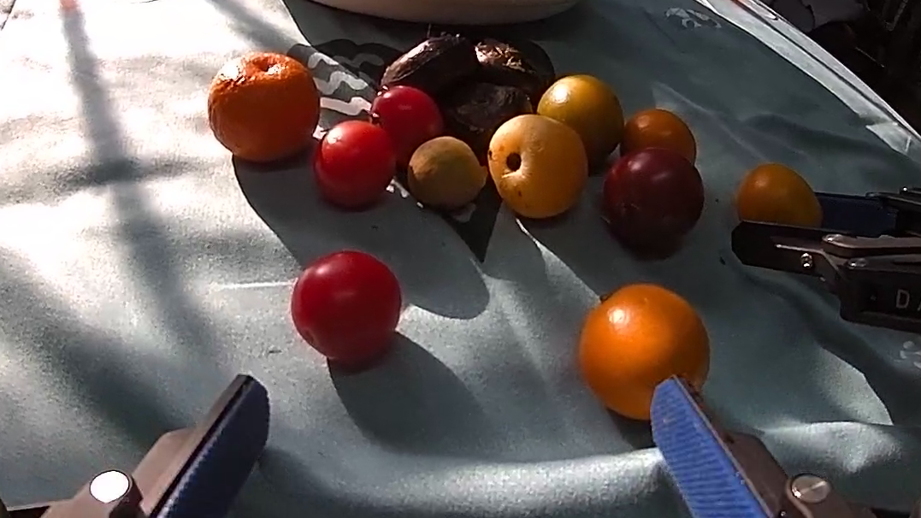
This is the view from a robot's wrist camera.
### Given that the orange fruit near x=646, y=334 won't move, must the red tomato near x=346, y=299 go left or right to reach it?
Right.

### Is the red tomato near x=346, y=299 more than 1.3 cm in width?
Yes.

